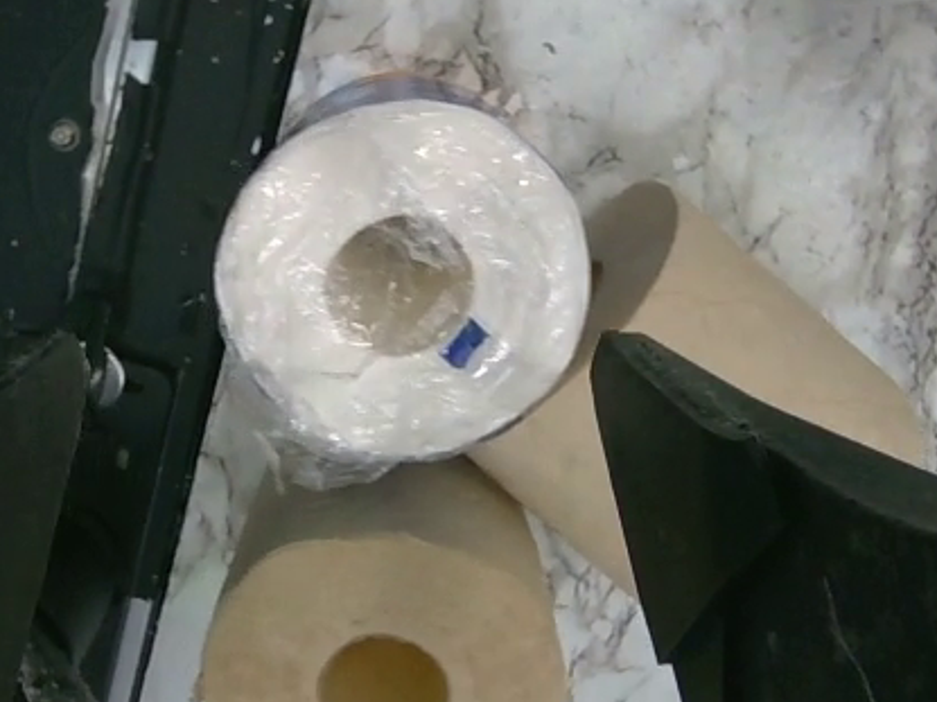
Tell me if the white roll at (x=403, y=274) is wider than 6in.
no
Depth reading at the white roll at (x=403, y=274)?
9.6in
